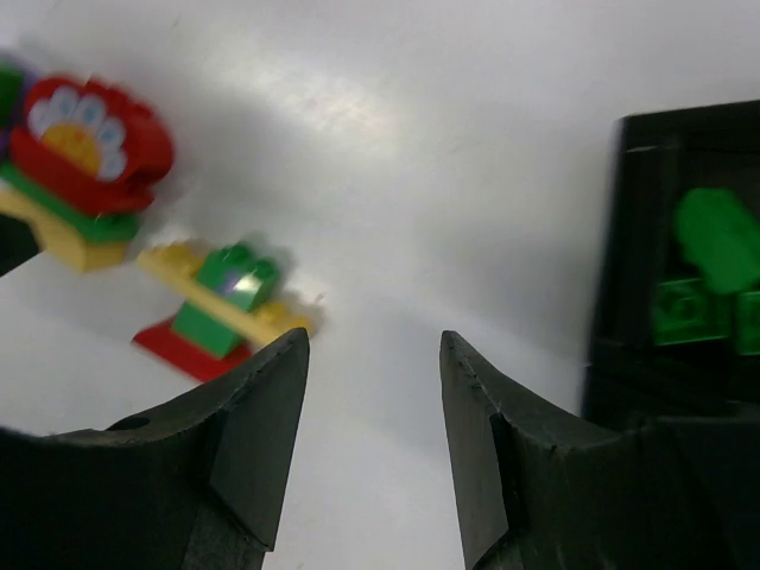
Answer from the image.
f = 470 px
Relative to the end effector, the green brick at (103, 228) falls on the left.
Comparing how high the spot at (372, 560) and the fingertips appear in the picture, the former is lower.
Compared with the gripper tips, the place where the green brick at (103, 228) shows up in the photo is higher.
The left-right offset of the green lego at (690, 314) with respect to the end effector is 15.0 cm to the right.
